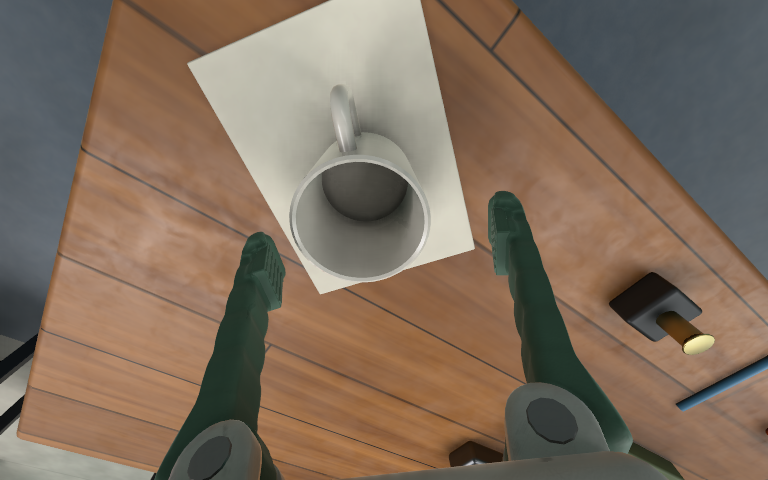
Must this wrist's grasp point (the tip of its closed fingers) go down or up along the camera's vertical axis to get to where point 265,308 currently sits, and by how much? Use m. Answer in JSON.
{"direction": "down", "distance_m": 0.036}

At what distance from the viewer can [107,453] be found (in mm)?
490

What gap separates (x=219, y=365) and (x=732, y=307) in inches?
21.97

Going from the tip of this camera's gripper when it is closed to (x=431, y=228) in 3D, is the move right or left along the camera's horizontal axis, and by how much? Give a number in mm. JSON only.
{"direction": "right", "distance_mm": 50}

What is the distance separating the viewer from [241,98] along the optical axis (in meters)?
0.235

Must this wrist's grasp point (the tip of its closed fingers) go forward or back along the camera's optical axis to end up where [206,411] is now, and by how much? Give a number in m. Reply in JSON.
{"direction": "back", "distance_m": 0.096}

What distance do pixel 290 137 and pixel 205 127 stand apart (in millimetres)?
71

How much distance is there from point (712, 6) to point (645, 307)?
1068 mm

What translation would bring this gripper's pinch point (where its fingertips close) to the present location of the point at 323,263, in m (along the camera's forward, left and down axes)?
(0.028, 0.041, 0.019)

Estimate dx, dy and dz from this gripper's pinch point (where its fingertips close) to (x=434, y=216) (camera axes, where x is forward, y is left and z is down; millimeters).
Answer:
(113, -52, -21)

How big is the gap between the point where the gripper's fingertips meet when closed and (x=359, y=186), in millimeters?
104

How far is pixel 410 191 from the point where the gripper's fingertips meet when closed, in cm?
8.7

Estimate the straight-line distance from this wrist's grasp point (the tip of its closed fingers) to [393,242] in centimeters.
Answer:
5.9

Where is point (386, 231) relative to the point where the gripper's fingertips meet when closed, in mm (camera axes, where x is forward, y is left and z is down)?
(80, -4, -5)

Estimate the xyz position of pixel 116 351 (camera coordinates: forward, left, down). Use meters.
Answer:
(0.374, 0.342, 0.143)

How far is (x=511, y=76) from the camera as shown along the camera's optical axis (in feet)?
0.771

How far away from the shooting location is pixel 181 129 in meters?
0.248

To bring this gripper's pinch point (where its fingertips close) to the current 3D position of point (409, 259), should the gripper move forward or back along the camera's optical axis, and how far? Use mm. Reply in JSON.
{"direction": "forward", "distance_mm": 24}

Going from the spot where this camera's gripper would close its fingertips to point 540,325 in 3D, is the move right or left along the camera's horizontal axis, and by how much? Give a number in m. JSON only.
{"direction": "right", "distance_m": 0.048}

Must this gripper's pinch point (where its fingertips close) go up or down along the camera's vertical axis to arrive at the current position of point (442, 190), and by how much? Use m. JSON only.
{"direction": "up", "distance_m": 0.044}
